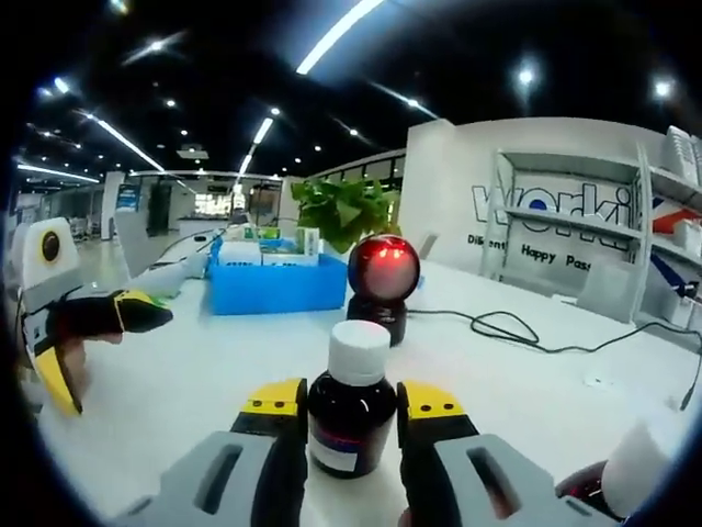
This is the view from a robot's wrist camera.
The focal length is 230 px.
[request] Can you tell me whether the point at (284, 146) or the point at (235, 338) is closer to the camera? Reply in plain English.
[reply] The point at (235, 338), it seems.
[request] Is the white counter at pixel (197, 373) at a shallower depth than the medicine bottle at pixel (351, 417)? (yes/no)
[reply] no
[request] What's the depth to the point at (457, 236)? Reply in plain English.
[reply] I'd estimate 2639 mm.
